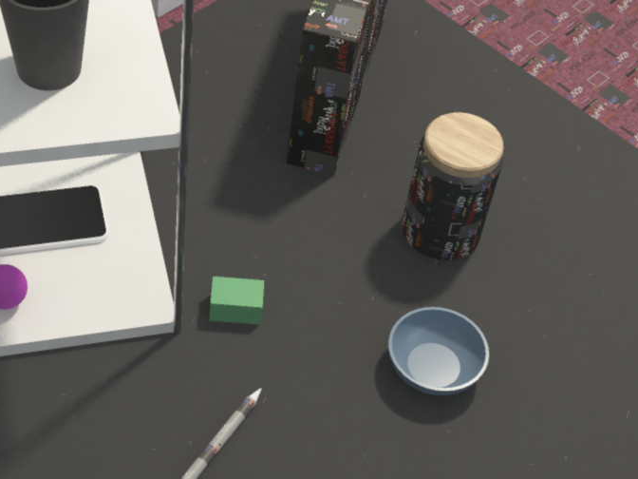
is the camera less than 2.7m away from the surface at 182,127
Yes
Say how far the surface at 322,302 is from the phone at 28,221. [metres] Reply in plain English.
Straight-line distance, the surface at 322,302 to the phone at 28,221: 0.3m.
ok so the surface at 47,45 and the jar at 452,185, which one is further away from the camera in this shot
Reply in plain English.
Of the surface at 47,45 and the jar at 452,185, the more remote from the camera is the jar at 452,185.
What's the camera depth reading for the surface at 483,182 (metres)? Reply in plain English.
Measured from the camera, the surface at 483,182 is 1.4m away.
